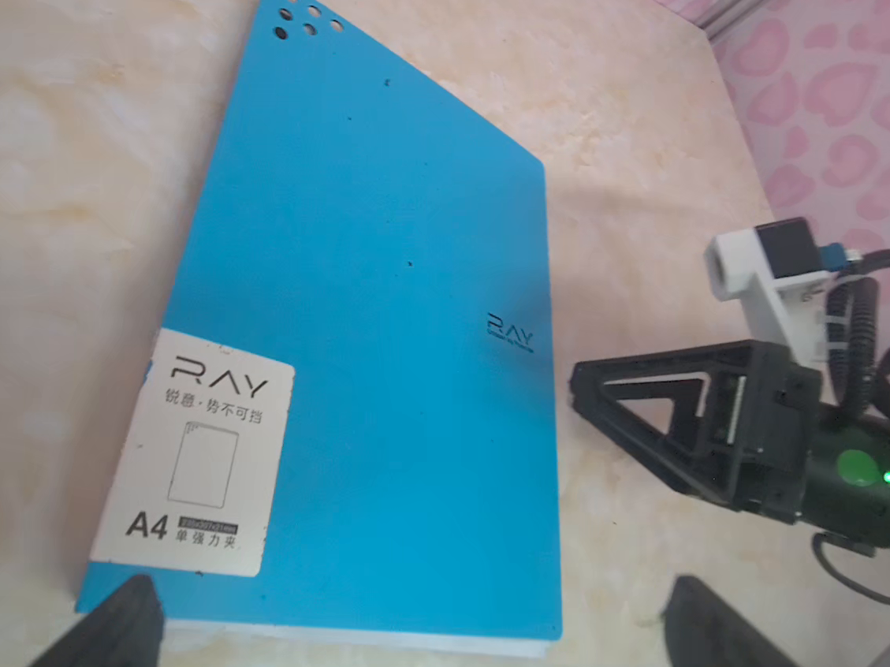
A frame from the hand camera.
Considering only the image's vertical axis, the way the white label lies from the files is up.
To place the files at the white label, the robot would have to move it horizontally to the left in the image.
